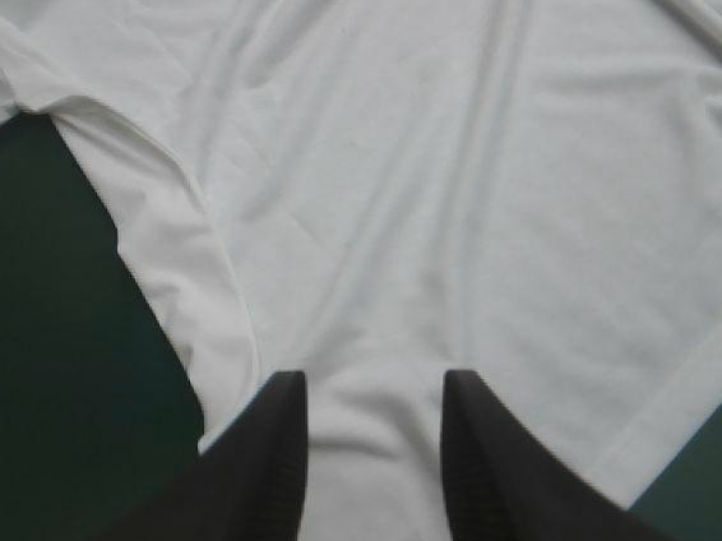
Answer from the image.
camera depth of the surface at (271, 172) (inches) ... 12.4
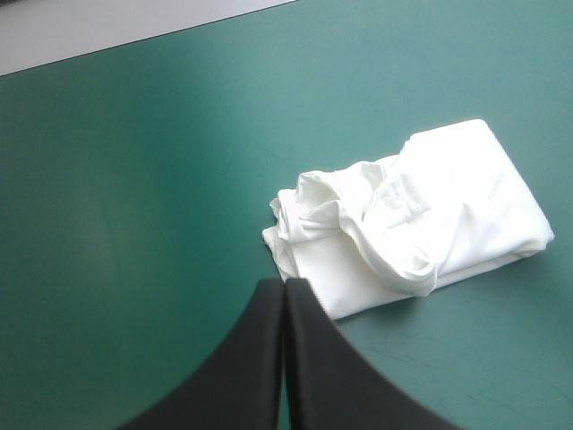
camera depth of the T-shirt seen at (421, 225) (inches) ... 17.3
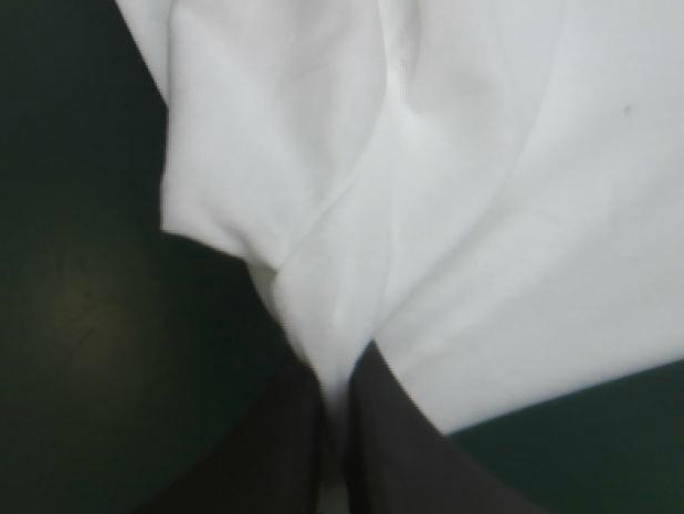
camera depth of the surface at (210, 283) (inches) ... 8.2
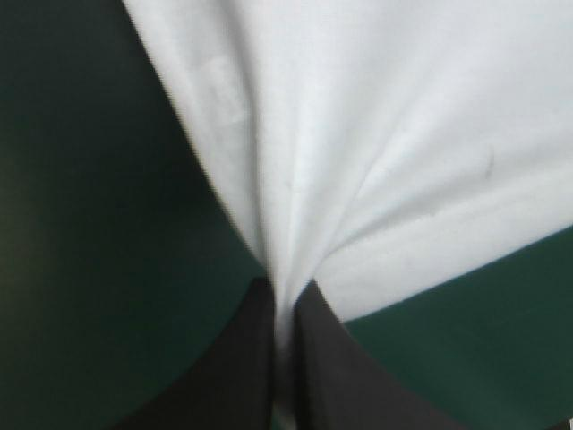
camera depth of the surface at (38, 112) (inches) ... 7.4
